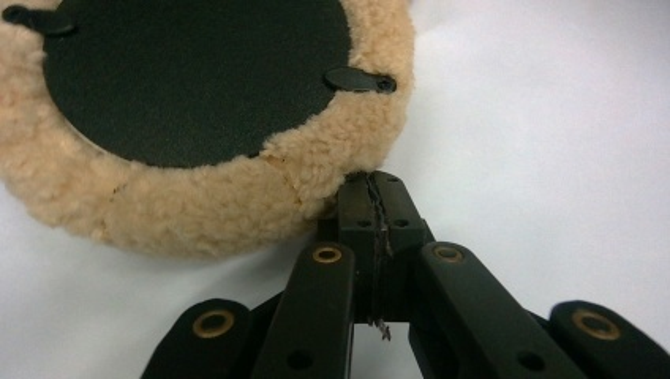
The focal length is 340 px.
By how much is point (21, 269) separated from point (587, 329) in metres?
0.168

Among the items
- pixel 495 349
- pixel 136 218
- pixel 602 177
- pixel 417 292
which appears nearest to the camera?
pixel 495 349

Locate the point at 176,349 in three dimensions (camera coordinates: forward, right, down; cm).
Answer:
(5.3, -2.5, 2.5)

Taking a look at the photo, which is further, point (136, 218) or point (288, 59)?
point (288, 59)

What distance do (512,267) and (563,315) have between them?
8.5 centimetres

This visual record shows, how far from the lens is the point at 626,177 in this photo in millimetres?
151

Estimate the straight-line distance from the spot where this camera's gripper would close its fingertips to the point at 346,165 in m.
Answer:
0.017

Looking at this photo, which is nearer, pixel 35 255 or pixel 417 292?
pixel 417 292

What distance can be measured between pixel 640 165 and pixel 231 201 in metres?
0.177

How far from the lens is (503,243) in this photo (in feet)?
0.459

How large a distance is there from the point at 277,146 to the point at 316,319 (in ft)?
0.211

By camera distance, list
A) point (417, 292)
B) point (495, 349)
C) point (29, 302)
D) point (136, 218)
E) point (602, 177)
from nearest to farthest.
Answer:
point (495, 349) → point (417, 292) → point (136, 218) → point (29, 302) → point (602, 177)

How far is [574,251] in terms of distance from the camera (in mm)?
139

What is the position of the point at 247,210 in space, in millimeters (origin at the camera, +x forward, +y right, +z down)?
(101, -26, 6)

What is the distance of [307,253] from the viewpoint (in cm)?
7.3

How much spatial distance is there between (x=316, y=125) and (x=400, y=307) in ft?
0.201

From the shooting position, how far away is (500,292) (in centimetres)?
6.1

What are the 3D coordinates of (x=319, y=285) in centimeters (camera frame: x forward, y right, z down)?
(6.4, -0.3, 1.8)

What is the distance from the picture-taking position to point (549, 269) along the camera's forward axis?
0.449ft

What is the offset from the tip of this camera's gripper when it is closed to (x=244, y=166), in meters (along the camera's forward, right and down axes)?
(-0.009, -0.037, -0.015)

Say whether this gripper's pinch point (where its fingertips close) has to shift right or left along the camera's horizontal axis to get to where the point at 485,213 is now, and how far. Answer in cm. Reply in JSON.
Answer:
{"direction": "right", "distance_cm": 5.4}

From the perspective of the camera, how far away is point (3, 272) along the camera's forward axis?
122 millimetres

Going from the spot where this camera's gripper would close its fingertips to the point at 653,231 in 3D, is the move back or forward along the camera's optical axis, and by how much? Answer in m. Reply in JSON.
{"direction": "forward", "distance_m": 0.029}

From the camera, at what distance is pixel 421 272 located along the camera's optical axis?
0.072 m

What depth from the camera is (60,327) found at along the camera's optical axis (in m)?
0.117

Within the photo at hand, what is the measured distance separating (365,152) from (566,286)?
9.9 centimetres
